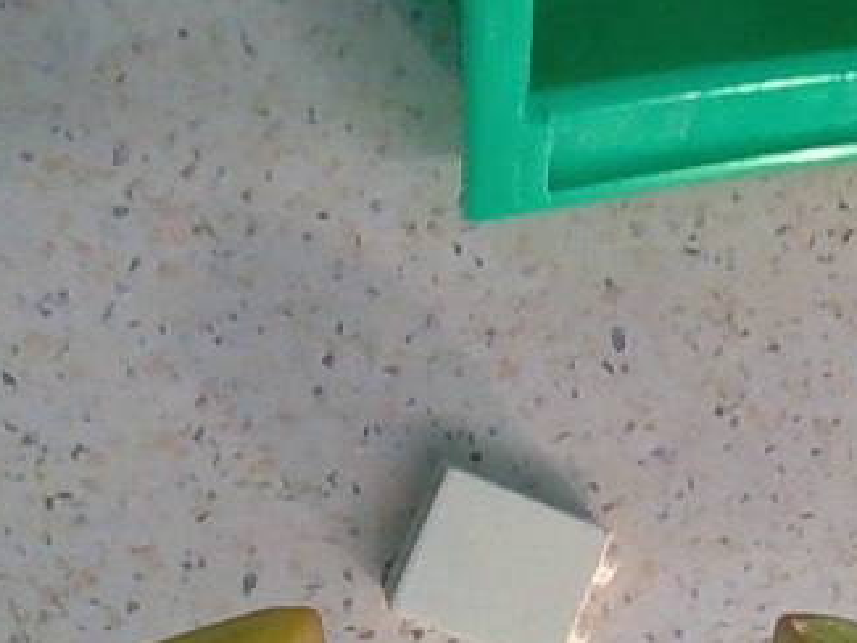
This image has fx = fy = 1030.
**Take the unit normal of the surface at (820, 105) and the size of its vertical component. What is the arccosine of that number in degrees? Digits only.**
42

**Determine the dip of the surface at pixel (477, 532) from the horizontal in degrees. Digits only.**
1

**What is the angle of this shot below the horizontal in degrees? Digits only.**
83

